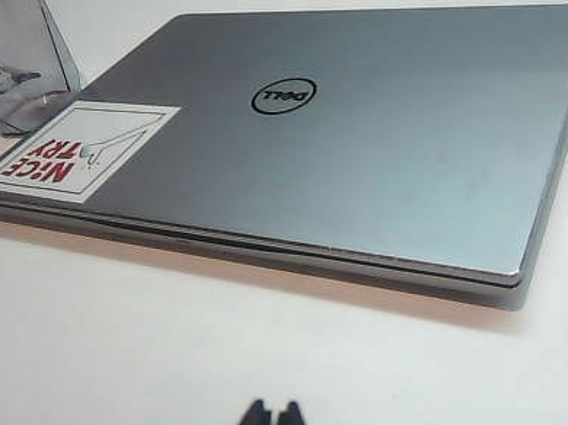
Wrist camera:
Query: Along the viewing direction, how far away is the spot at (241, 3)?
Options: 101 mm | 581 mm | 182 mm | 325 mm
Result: 581 mm
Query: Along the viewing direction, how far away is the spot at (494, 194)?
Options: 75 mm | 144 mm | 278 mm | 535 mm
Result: 278 mm
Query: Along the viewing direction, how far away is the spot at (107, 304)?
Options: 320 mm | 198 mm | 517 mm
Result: 320 mm
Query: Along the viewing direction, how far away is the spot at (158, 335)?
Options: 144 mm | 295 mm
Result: 295 mm
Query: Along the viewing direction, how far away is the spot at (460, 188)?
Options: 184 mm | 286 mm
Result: 286 mm
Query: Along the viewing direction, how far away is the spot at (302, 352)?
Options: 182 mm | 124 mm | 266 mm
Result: 266 mm
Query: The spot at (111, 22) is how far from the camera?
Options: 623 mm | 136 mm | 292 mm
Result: 623 mm
